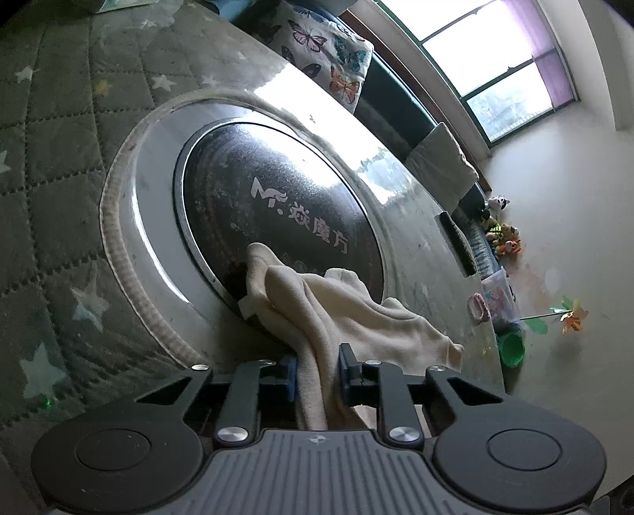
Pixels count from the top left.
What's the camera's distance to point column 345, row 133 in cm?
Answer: 41.7 centimetres
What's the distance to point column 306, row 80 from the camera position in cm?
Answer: 41.3 centimetres
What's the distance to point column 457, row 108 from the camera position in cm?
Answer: 221.0 centimetres
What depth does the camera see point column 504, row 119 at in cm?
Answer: 229.0 centimetres
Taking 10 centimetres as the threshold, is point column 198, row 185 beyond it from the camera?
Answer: Yes
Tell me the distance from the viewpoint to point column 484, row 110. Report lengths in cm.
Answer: 227.2 centimetres
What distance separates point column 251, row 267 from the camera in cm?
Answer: 17.7 centimetres
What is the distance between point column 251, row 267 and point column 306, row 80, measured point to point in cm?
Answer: 40.4 centimetres
